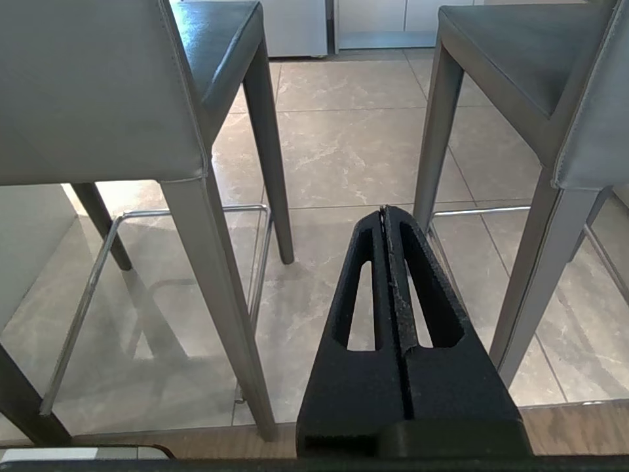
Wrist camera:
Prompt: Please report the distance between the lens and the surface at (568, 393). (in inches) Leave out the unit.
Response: 30

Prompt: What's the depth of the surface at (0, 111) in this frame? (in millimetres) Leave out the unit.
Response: 334

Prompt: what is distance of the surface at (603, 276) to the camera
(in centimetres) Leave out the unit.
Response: 96

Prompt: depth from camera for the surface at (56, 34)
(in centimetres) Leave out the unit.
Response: 29

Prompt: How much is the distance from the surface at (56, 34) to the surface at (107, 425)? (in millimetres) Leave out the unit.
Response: 702

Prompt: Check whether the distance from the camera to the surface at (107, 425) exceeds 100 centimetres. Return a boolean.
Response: False

